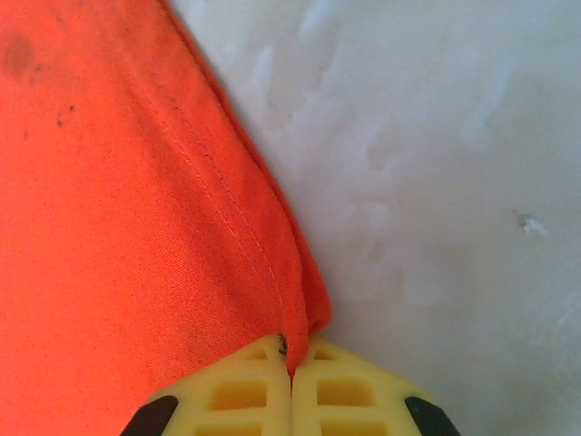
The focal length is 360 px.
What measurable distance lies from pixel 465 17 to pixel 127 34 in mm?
91

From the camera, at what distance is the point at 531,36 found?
7.3 centimetres

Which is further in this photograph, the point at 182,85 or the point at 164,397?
the point at 182,85

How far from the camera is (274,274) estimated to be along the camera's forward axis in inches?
3.69

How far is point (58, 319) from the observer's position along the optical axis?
0.125 m

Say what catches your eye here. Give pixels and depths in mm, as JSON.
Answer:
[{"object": "orange-red t-shirt", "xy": [263, 263], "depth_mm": 95}]

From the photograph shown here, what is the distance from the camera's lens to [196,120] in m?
0.099

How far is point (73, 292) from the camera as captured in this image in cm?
12.2

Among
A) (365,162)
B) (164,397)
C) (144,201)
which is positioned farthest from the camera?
(144,201)

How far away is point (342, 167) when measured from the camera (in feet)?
0.290

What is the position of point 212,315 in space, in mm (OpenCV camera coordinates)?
(-22, 27, 103)

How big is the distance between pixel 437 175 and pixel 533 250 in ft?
0.084

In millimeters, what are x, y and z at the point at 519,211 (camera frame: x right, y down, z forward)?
(49, -2, 76)

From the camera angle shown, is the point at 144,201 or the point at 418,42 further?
the point at 144,201

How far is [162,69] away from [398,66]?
65 mm

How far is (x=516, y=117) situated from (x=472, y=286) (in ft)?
0.124

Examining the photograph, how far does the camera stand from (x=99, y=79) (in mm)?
110

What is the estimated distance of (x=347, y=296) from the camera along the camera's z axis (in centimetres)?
9.0
